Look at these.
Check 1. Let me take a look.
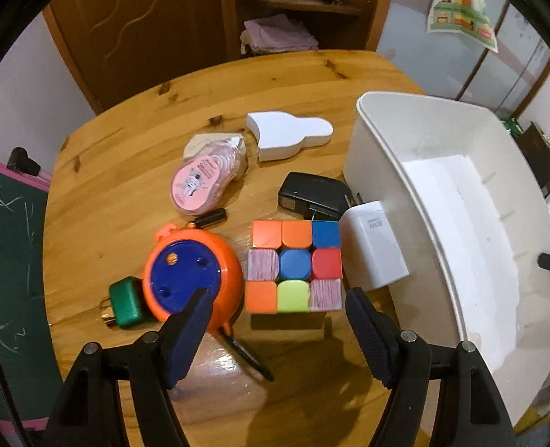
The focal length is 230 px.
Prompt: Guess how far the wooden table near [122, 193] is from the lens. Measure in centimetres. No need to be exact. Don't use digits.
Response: twenty-one centimetres

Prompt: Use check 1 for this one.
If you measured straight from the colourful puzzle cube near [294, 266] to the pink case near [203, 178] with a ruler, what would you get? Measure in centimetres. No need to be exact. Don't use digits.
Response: ten centimetres

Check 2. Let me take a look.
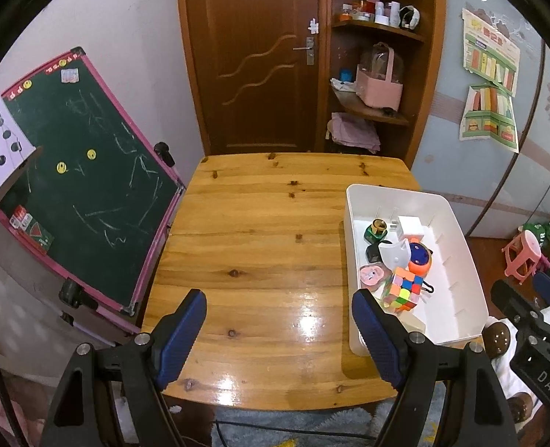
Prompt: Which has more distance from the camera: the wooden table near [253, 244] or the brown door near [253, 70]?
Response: the brown door

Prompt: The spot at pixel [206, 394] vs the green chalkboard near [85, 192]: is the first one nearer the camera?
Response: yes

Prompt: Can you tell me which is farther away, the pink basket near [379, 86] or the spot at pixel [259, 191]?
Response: the pink basket near [379, 86]

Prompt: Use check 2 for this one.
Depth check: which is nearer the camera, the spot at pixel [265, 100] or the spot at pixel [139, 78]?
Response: the spot at pixel [139, 78]

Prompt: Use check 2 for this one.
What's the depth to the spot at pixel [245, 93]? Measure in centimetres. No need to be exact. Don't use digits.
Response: one hundred thirty-one centimetres

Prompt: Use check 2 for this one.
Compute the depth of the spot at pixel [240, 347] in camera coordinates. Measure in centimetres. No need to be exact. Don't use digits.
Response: thirty-one centimetres

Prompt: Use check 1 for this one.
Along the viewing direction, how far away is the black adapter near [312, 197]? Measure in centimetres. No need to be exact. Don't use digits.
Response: eighteen centimetres

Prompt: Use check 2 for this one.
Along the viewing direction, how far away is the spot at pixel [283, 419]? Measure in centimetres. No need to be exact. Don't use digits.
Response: twenty-three centimetres

